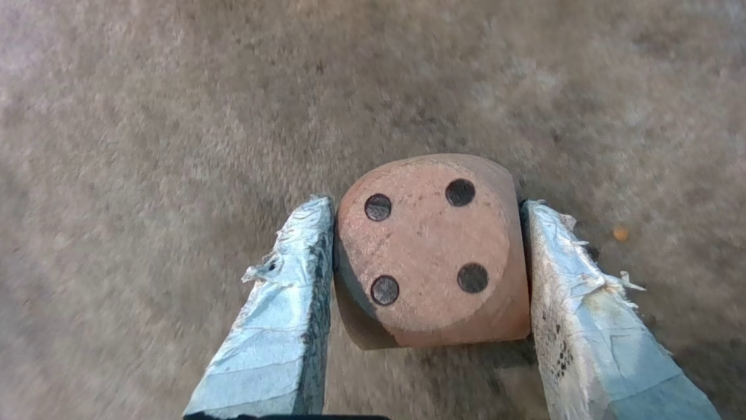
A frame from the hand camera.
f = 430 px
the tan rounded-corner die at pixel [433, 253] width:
5.1 centimetres
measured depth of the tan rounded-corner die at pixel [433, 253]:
11.5 centimetres
